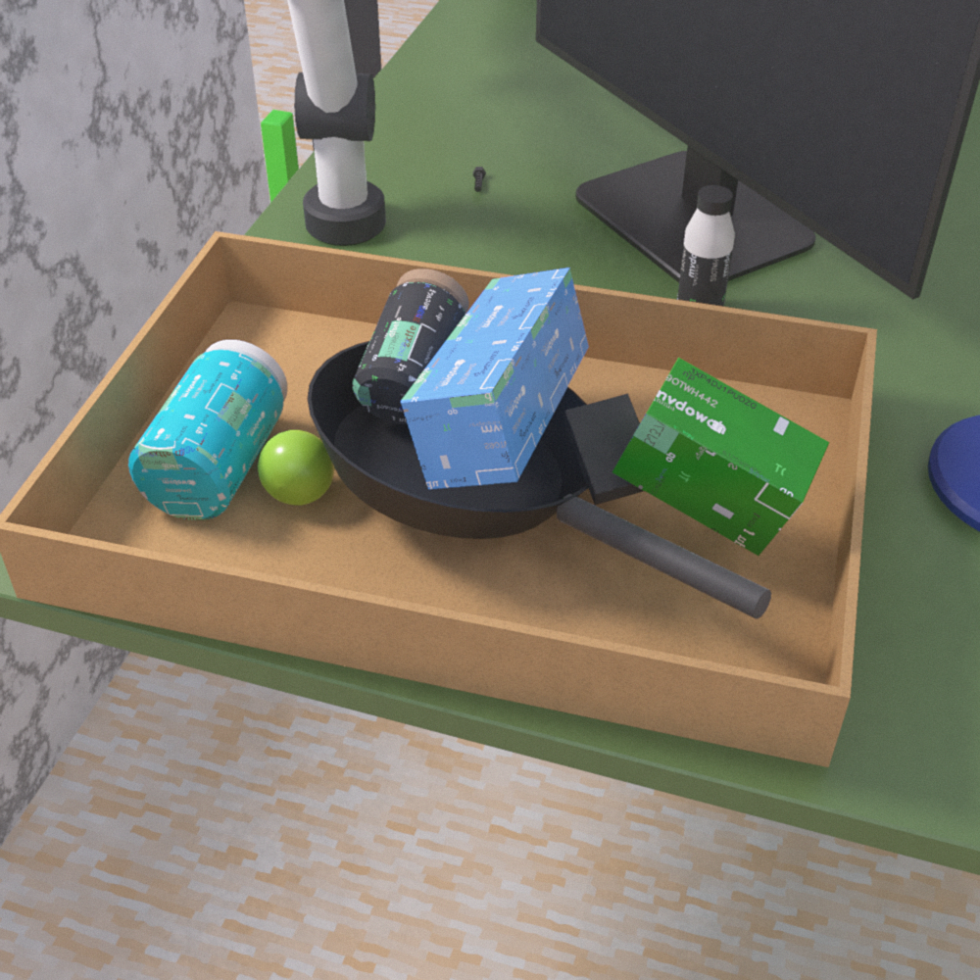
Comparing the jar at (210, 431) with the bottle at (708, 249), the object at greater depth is the bottle.
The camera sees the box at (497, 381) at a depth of 3 feet.
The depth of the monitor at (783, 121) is 4 feet.
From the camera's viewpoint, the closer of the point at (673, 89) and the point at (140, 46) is the point at (673, 89).
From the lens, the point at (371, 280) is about 4 feet away.
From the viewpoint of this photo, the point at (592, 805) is 6 feet away.
